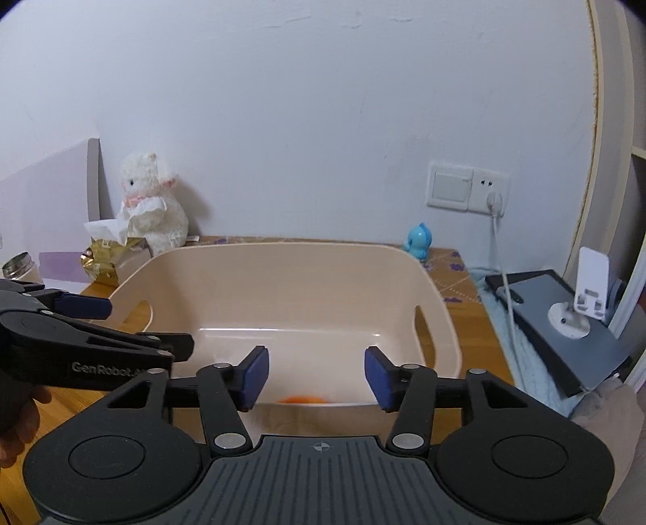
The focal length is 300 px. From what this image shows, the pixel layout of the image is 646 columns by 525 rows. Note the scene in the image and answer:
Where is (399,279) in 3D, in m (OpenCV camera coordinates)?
(0.082, -0.004, 0.320)

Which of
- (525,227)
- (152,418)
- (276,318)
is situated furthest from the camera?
(525,227)

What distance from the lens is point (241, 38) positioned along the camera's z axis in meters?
0.421

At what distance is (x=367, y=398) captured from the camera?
0.963ft

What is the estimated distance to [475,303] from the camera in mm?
433

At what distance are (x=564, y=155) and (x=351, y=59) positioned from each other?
1.569 ft

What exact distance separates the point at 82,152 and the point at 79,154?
0.015m

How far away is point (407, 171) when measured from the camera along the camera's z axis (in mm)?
536

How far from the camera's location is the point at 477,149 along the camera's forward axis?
48.6cm

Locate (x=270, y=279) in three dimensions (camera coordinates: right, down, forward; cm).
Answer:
(-6.3, -0.4, 35.1)

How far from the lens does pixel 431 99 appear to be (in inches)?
17.78

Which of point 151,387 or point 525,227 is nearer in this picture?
point 151,387

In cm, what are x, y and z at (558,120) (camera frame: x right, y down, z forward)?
(48.1, -33.3, 40.7)

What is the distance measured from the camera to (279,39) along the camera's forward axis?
1.379 feet

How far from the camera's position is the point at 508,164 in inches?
19.17

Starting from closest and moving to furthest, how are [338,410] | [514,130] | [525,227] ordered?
[338,410] < [514,130] < [525,227]

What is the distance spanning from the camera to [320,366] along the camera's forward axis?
332 millimetres

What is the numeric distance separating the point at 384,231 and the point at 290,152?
248 millimetres

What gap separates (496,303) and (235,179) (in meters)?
0.587

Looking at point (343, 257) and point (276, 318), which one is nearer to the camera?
point (343, 257)

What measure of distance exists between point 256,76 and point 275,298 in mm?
430

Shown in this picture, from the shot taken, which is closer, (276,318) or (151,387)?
(151,387)

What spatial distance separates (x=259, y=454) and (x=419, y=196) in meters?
0.583
